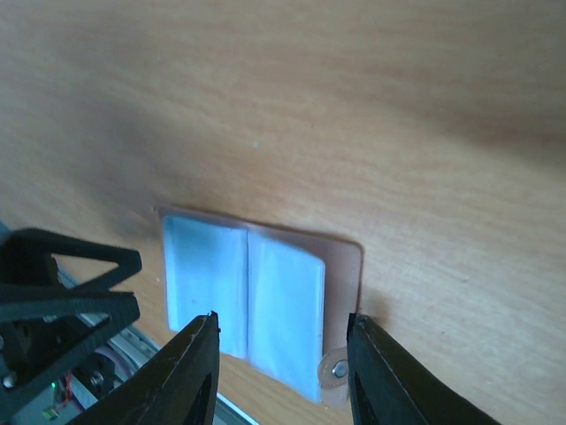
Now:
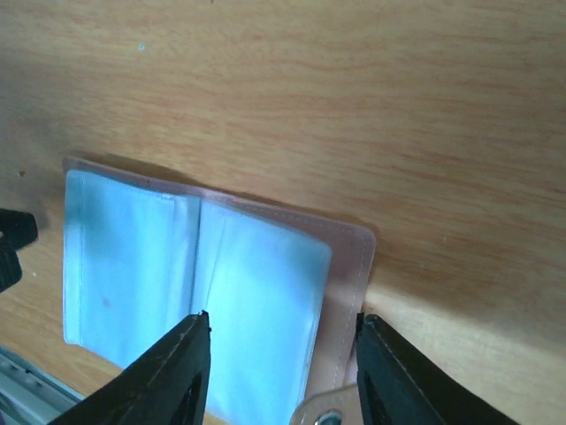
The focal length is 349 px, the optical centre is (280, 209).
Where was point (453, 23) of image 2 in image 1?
[482, 182]
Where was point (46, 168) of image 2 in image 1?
[173, 209]
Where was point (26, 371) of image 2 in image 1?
[140, 339]
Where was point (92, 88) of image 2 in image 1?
[214, 162]
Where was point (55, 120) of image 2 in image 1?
[183, 178]
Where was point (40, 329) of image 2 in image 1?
[158, 317]
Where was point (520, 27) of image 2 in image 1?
[527, 195]
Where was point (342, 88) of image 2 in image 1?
[400, 206]
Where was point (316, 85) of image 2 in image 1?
[381, 200]
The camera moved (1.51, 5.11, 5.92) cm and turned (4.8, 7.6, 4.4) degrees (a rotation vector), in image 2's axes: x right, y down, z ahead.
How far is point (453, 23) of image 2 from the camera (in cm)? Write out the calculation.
Same point in image 1: (482, 182)
Lens distortion: small
Without the rotation = (482, 182) rotated by (-4.8, -7.6, -4.4) degrees = (422, 199)
Parallax in y = 199 - 23 = 176 px
Pixels from centre = 199 - 209 = -10 px
Depth = (focal length · move down - pixels from centre · move ahead) / parallax = (349 · 5.11 - (-10) · 5.92) / 176 = (1783.39 - (-59.2)) / 176 = 1842.59 / 176 = 10.5 cm
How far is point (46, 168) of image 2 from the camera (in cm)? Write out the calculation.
Same point in image 1: (173, 209)
Lens distortion: small
Without the rotation = (173, 209) rotated by (-4.8, -7.6, -4.4) degrees = (121, 250)
Parallax in y = 250 - 168 = 82 px
Pixels from centre = 250 - 209 = 41 px
Depth = (focal length · move down - pixels from centre · move ahead) / parallax = (349 · 5.11 - 41 · 5.92) / 82 = (1783.39 - 242.72) / 82 = 1540.67 / 82 = 18.8 cm
